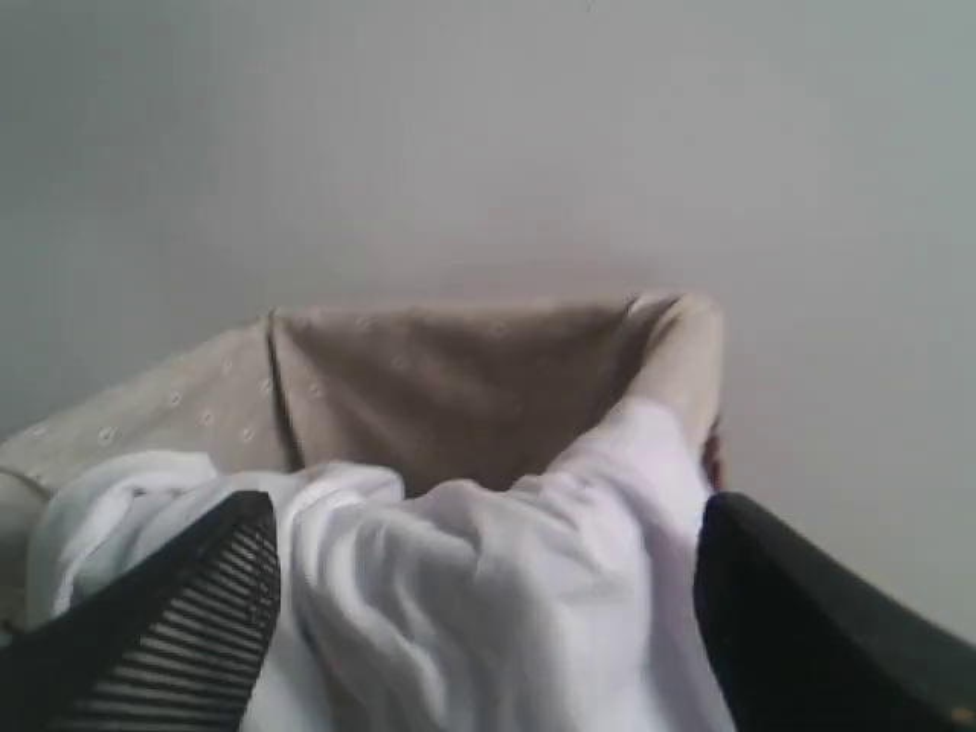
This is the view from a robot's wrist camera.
**Question:** how far left or right do the fingers have to go to be in line with the cloth located at 465,606
Reply in plain English.
**Answer:** Relative to the jaws, the side-to-side position of the cloth located at 465,606 is 0.4 cm left.

**Question:** Should the gripper go up or down in the onboard camera view so it's aimed squarely at the cloth located at 465,606? Reply in plain English.
**Answer:** Going by the hand-eye camera, the hand must shift toward the cloth located at 465,606 down.

**Question:** What's the approach distance from the fingertips to the cloth located at 465,606? Reply in plain English.
**Answer:** Looking down the gripper's axis, the fingertips are behind the cloth located at 465,606 by 5.6 cm.

